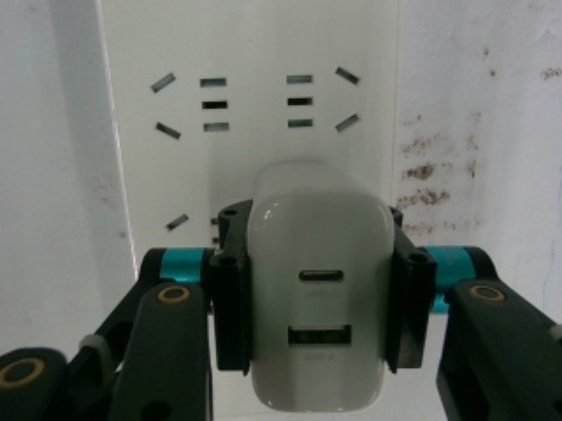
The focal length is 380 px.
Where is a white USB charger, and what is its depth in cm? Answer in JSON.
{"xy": [318, 264], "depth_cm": 8.0}
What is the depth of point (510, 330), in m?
0.061
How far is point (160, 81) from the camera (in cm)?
11.0
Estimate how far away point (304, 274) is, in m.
0.081
